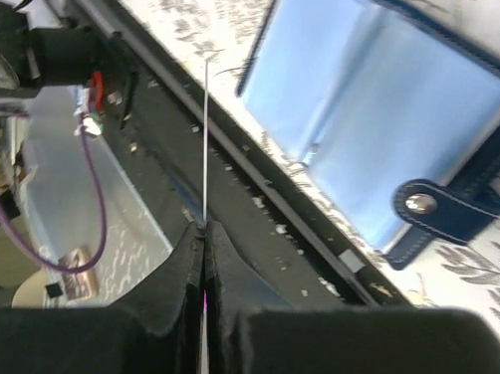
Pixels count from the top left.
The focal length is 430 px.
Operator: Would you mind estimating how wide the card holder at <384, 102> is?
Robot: It's about 9.8 cm across.
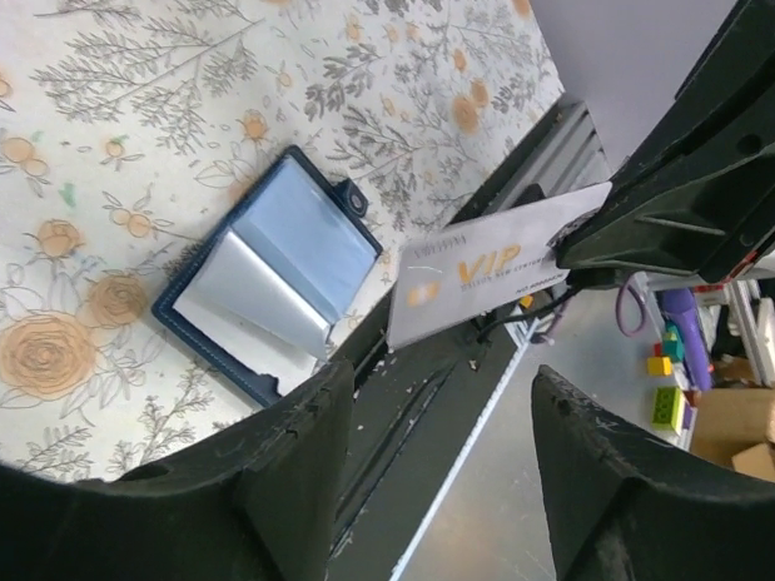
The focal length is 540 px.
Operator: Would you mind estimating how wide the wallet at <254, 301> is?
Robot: It's about 9.7 cm across.
